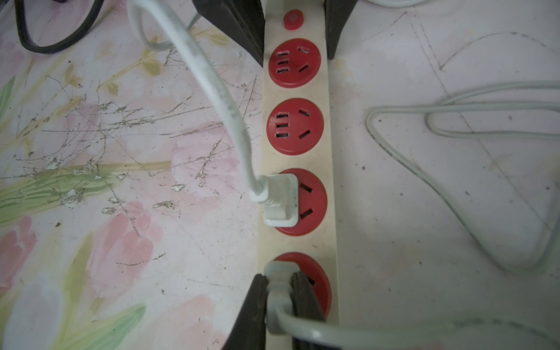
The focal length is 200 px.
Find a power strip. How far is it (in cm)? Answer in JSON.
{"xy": [292, 128], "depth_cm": 12.3}
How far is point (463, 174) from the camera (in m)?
0.128
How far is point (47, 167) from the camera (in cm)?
20.7
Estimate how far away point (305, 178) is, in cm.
11.3
